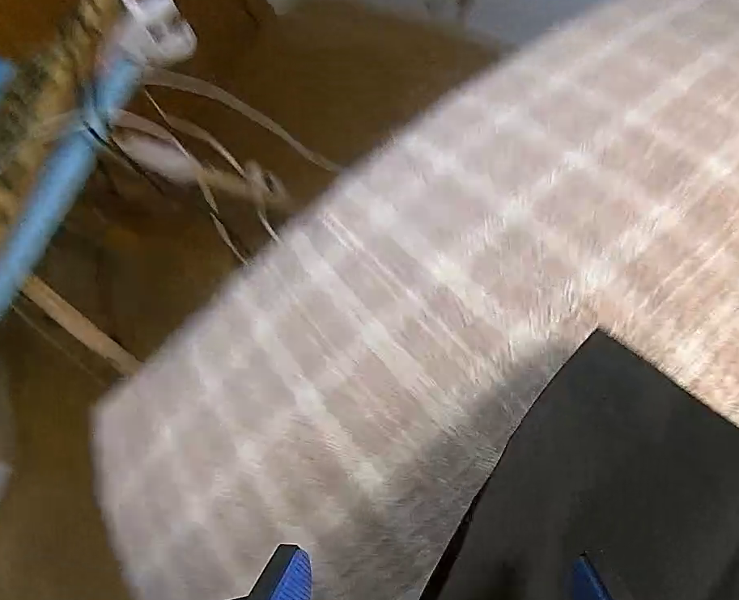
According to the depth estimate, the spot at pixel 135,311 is 925 mm from the camera.
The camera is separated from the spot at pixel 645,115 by 190 mm.
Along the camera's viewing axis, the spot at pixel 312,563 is 167 mm out.
